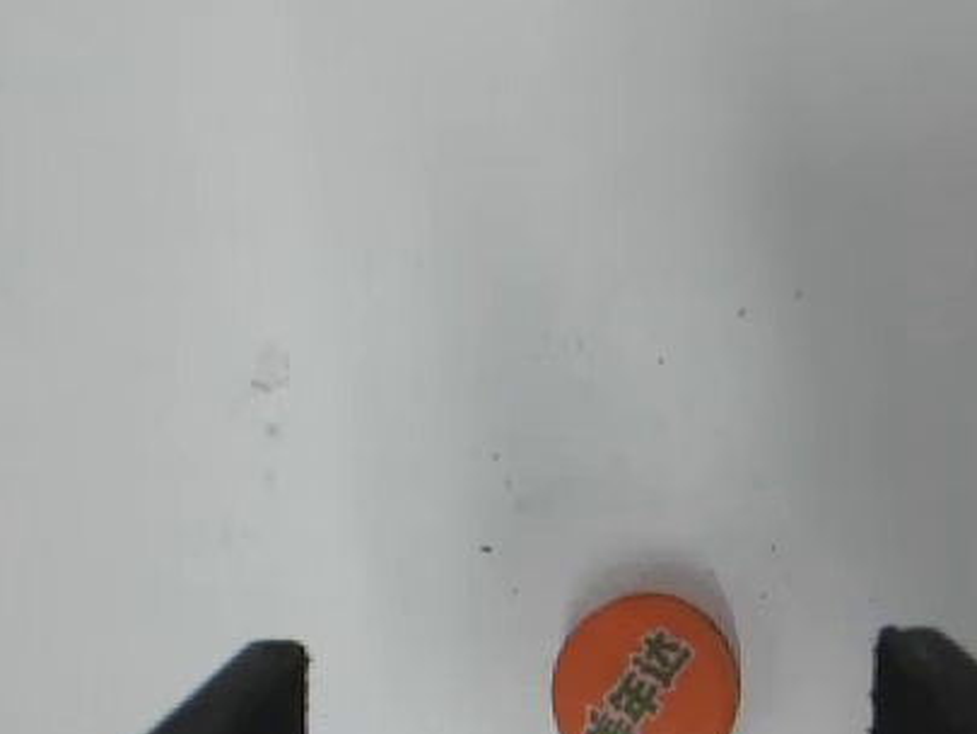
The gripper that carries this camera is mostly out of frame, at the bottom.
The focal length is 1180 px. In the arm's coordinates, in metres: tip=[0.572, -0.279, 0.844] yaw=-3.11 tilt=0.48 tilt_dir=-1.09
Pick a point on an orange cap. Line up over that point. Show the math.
Orange cap: pixel (650, 670)
Going straight down, the gripper lands at: (663, 652)
Error right in the image: about -0.002 m
Error up in the image: about -0.003 m
Image right, in the arm's axes = (cos(yaw), sin(yaw)) = (cos(-3.11), sin(-3.11)) = (-1.000, -0.032)
Image up, in the arm's axes = (-sin(yaw), cos(yaw)) = (0.032, -1.000)
Move = error right * image right + error up * image up = -0.002 * (-1.000, -0.032) + (-0.003) * (0.032, -1.000) = (0.002, 0.003) m
New position = tip + move = (0.572, -0.279) + (0.002, 0.003) = (0.574, -0.276) m
Length of the move = sqrt(0.002^2 + 0.003^2) = 0.004 m
Lined up already (within 0.02 m)? 0.004 < 0.02, so yes
